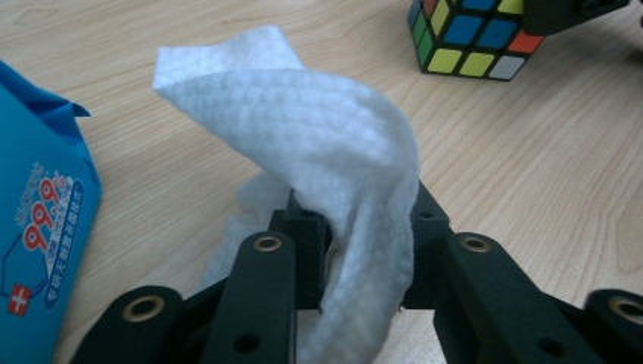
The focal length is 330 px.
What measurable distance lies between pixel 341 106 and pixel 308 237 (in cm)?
3.1

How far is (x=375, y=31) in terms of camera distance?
202mm

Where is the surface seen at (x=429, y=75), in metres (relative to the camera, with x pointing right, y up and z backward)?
(0.063, 0.061, -0.186)

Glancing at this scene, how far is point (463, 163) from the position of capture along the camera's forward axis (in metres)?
0.155

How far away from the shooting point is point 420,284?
0.078 m

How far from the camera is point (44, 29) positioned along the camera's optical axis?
0.550 ft

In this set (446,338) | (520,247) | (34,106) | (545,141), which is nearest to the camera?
(446,338)

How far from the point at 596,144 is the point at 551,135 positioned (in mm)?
26

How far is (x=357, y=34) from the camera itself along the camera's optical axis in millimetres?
198

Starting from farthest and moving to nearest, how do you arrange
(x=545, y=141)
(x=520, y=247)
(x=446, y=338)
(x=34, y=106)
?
(x=545, y=141) > (x=520, y=247) > (x=34, y=106) > (x=446, y=338)

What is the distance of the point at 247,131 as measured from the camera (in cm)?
7.5

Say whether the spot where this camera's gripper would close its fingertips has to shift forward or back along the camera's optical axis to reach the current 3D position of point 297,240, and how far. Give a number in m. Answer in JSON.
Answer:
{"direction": "back", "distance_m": 0.034}

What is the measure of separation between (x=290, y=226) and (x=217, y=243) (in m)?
0.049

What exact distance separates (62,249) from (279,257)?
7.5cm

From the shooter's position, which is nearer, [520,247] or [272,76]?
[272,76]

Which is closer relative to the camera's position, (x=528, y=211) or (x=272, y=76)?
(x=272, y=76)

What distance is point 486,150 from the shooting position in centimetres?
16.1

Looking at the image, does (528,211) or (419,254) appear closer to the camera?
(419,254)

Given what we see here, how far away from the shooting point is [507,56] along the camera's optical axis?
174 millimetres

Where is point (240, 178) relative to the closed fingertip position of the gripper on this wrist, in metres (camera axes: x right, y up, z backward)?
(-0.044, 0.008, -0.023)

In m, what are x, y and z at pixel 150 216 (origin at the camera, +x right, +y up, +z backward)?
(-0.063, -0.013, -0.122)

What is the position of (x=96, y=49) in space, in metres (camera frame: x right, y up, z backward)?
(-0.113, 0.067, -0.165)

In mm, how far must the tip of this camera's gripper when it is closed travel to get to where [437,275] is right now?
43

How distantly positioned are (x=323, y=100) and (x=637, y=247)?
0.527 feet

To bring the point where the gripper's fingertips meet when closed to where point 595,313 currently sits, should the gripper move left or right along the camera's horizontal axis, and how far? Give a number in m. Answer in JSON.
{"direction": "right", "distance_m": 0.035}

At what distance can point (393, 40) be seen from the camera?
199mm
